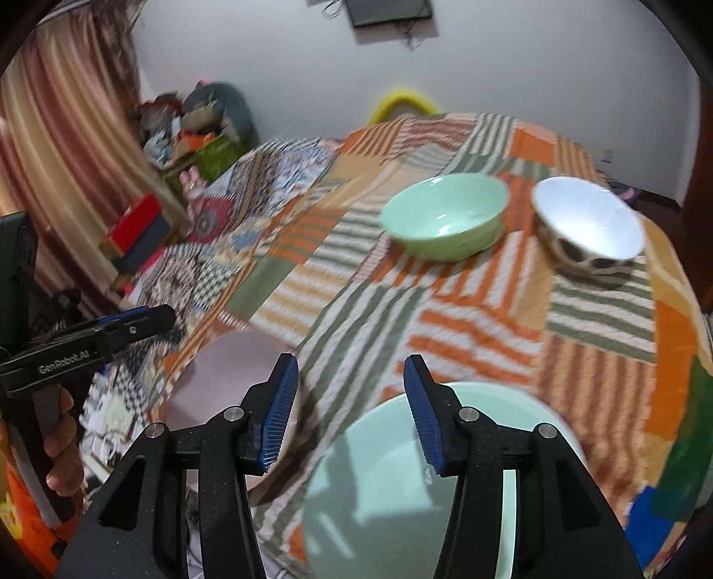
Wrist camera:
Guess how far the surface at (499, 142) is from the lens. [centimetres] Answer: Roughly 48.6cm.
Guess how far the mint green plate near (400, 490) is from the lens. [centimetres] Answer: Roughly 15.4cm.
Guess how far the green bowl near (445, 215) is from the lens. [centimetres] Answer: Roughly 31.2cm.
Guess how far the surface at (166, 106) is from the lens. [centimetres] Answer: Roughly 115.1cm.
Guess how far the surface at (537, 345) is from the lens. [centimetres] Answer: Roughly 18.8cm.
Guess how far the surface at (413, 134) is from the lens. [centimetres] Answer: Roughly 61.5cm.
